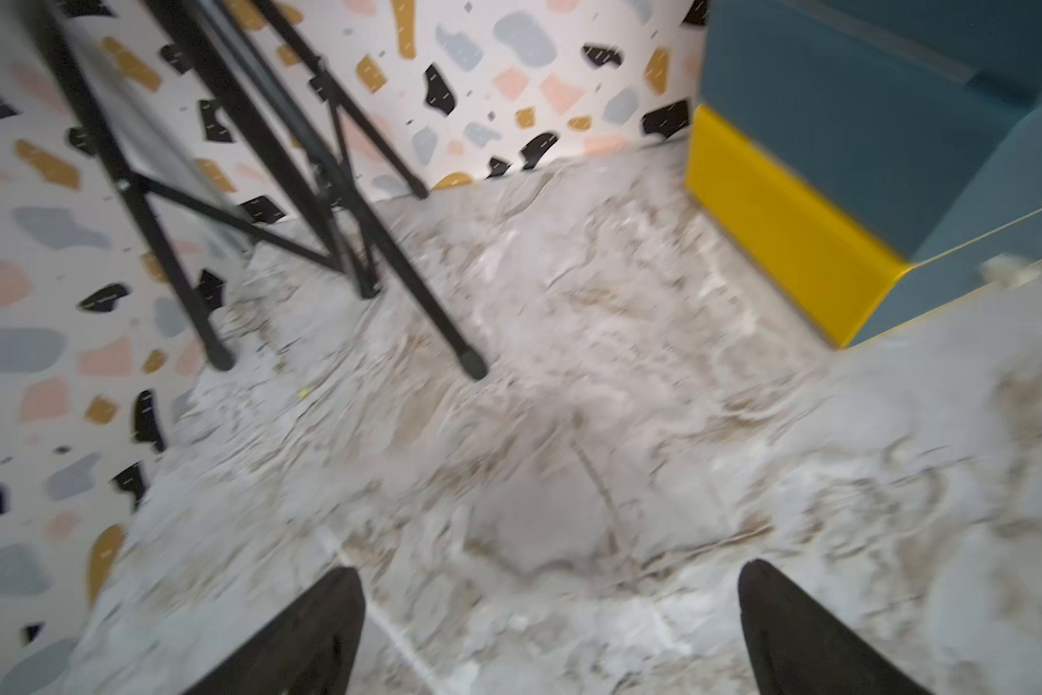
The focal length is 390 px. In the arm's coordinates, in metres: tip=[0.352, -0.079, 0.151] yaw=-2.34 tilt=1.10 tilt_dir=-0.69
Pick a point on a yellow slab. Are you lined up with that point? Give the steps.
Yellow slab: pixel (835, 269)
Spot straight below the gripper: (589, 626)
Gap right in the picture ~ 0.170 m
Gap up in the picture ~ 0.174 m
Picture right, in the arm's axes = (cos(yaw), sin(yaw)) = (cos(-2.34), sin(-2.34)) = (-0.696, -0.718)
Picture up, in the arm's axes = (-sin(yaw), cos(yaw)) = (0.718, -0.696)
Move = gap right * picture right + gap up * picture up = 0.170 * (-0.696, -0.718) + 0.174 * (0.718, -0.696) = (0.007, -0.243) m
Target = tip + move = (0.352, -0.079) + (0.007, -0.243) = (0.359, -0.322) m
Length of the move = sqrt(0.007**2 + (-0.243)**2) = 0.243 m
Lined up (within 0.02 m)? 0.243 >= 0.02, so no
